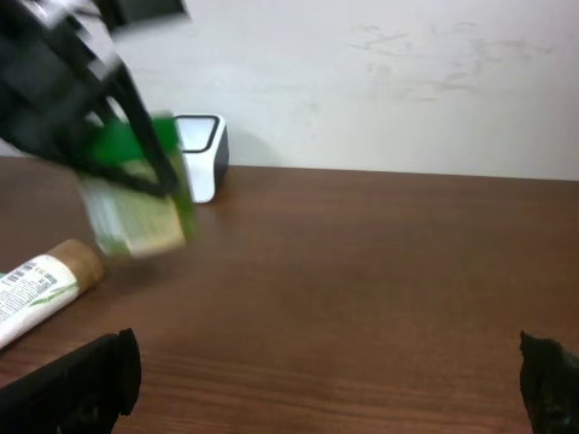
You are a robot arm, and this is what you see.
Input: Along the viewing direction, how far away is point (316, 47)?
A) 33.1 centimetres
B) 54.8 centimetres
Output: B
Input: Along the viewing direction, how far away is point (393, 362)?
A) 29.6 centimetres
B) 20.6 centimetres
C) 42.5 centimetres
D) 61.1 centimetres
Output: A
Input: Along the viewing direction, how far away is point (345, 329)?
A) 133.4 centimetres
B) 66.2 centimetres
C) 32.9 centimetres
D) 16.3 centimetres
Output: C
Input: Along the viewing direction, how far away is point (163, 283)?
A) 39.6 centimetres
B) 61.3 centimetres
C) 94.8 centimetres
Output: A
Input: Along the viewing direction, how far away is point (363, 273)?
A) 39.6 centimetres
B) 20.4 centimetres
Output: A
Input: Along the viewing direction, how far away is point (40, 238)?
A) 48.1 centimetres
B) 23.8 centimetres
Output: A
